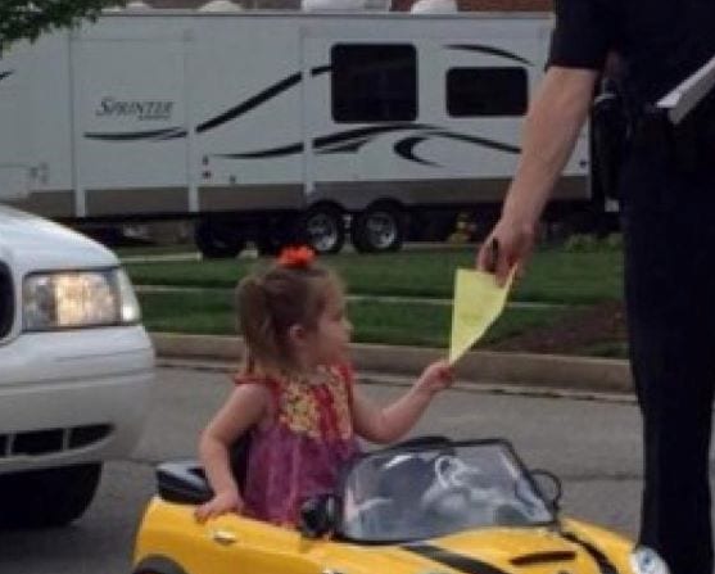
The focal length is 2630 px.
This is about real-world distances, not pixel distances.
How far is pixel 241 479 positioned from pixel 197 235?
25.4m

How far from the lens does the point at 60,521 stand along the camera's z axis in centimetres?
850

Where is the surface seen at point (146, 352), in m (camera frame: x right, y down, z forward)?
(-0.64, 0.20, 8.02)

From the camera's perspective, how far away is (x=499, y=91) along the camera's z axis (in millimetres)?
32159

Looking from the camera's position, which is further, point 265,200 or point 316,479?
point 265,200

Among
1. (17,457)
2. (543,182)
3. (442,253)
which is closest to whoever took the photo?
(543,182)

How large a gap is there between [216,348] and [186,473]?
930 centimetres

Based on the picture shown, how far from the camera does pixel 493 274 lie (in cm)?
576

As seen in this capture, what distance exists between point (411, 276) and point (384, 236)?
11.3 metres

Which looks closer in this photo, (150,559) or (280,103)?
(150,559)

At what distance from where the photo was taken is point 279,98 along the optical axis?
1203 inches

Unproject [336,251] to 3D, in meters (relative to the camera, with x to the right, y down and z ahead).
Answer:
(-0.24, -0.42, 30.86)

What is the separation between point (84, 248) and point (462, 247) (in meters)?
24.0

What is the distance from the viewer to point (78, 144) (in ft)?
95.0

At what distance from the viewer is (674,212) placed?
19.8 ft

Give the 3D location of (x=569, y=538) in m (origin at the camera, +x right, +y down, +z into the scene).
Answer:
(0.43, 0.51, 5.40)

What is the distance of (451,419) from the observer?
11.7 meters

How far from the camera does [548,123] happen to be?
19.7 feet

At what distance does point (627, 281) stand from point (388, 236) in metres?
25.2

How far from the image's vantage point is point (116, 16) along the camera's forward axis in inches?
1152

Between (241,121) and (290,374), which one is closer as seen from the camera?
(290,374)

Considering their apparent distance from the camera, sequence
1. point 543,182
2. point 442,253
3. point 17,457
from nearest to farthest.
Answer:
point 543,182, point 17,457, point 442,253

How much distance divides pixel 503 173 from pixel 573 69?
2621cm
